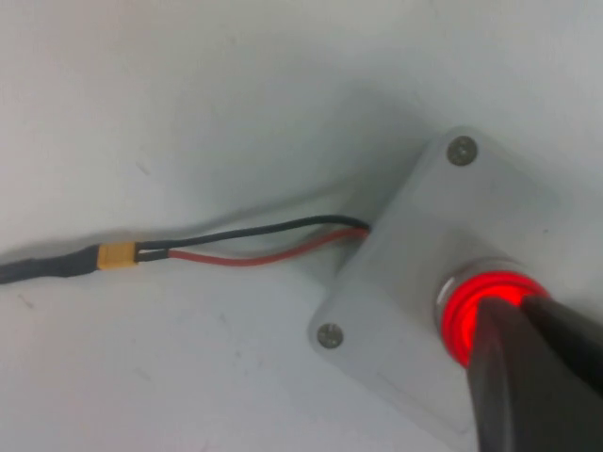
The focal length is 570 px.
(1) distance from camera to pixel [128, 199]?
A) 68 mm B) 156 mm C) 103 mm D) 237 mm
Solution: D
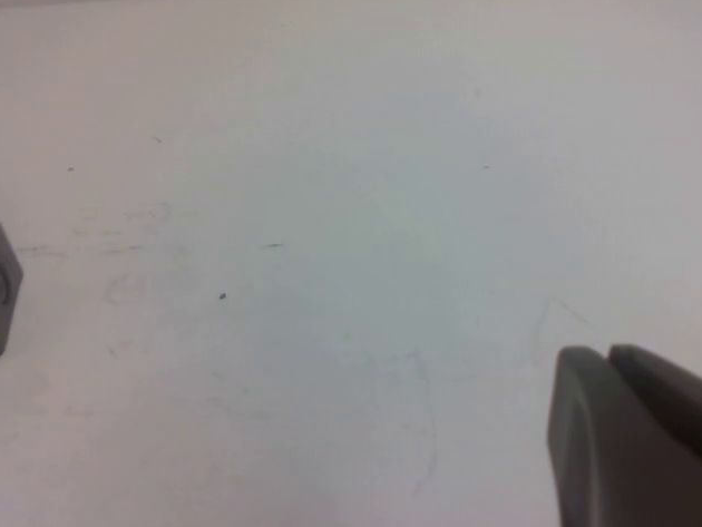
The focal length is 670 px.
(2) distance from camera to pixel [543, 181]?
A) 177 mm B) 265 mm C) 398 mm D) 118 mm
Solution: C
